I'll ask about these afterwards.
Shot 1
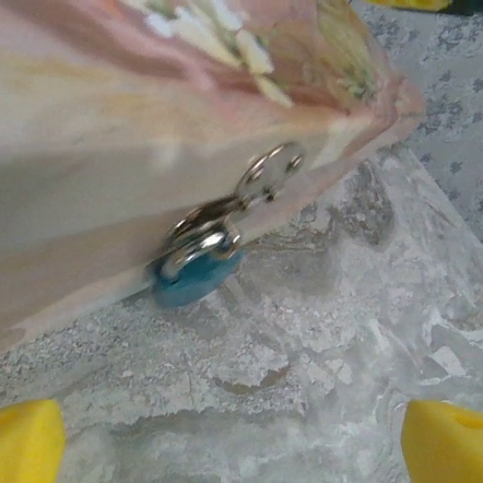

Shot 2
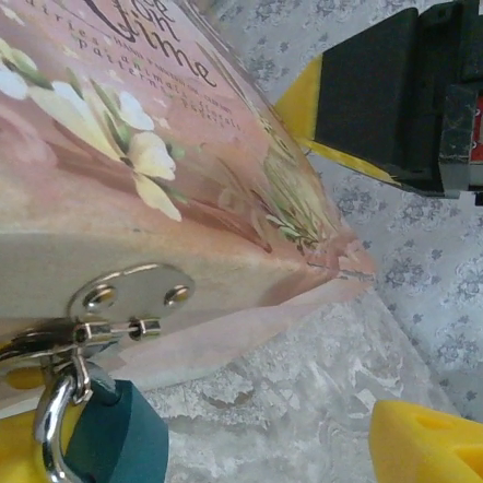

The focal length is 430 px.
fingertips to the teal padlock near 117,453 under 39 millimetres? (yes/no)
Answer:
yes
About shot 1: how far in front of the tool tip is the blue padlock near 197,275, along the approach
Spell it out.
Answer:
thirty-six millimetres
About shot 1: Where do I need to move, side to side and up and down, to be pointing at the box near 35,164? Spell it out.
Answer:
left by twenty-one millimetres, then up by sixty-two millimetres
